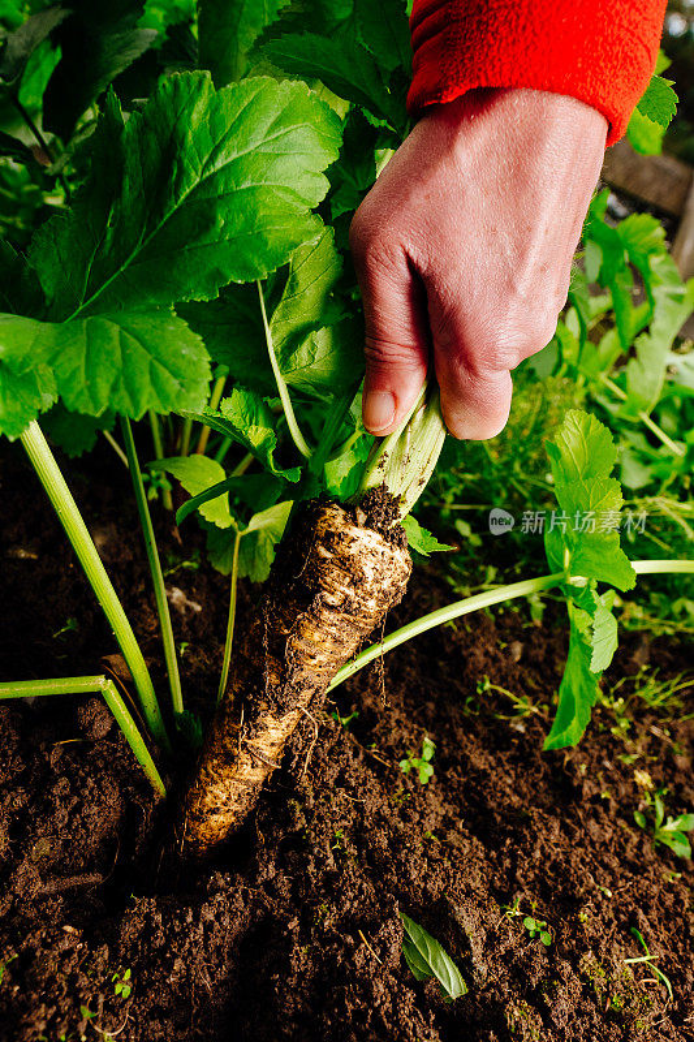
the green parsnip leaf at (586,562) len	5.4 inches
depth order the green plant stem at (94,573) vs the green parsnip leaf at (586,562) - farther	The green parsnip leaf
the green plant stem at (94,573) to the large lobed leaf at (193,198) dist	5.0 inches
